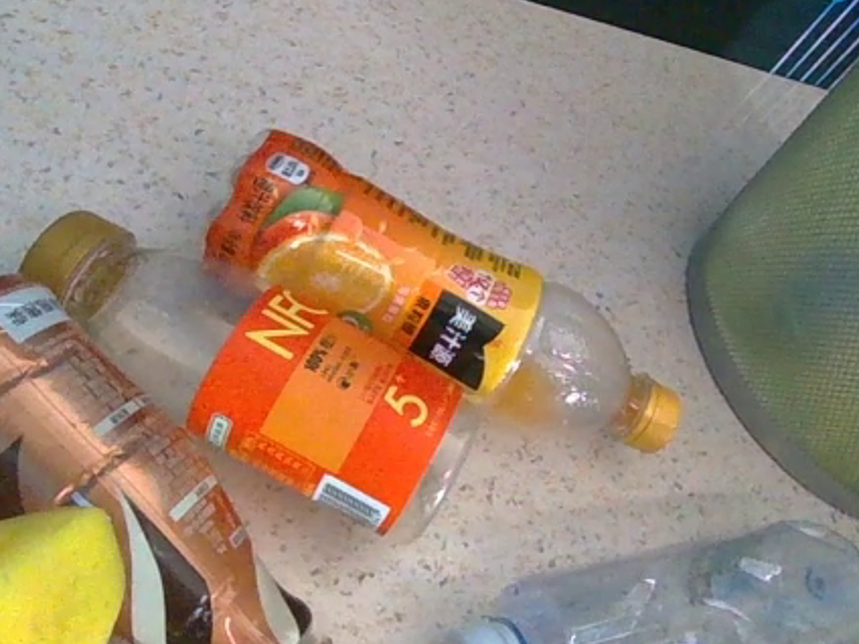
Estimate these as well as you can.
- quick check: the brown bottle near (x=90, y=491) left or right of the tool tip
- Looks like left.
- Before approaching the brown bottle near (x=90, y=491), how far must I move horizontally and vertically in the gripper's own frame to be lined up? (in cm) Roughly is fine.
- In the tool frame, pointing the fingers straight at the brown bottle near (x=90, y=491) calls for a shift of 11 cm left and 7 cm down.
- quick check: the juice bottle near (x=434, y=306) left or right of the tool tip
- Looks like left.
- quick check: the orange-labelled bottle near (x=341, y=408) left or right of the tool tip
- Looks like left.
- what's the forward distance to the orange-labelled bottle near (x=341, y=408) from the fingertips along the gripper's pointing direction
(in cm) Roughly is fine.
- About 13 cm along the axis.
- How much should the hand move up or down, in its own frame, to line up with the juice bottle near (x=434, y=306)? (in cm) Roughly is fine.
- In the end effector's frame, the vertical correction needed to align with the juice bottle near (x=434, y=306) is 8 cm down.
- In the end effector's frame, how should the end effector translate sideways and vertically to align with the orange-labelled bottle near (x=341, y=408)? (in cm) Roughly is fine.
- It's 5 cm left and 8 cm down in the gripper's frame.
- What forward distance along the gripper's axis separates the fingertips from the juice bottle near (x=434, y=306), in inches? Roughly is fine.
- Still 8 in.
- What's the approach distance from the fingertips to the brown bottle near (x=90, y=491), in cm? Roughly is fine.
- Approximately 9 cm.
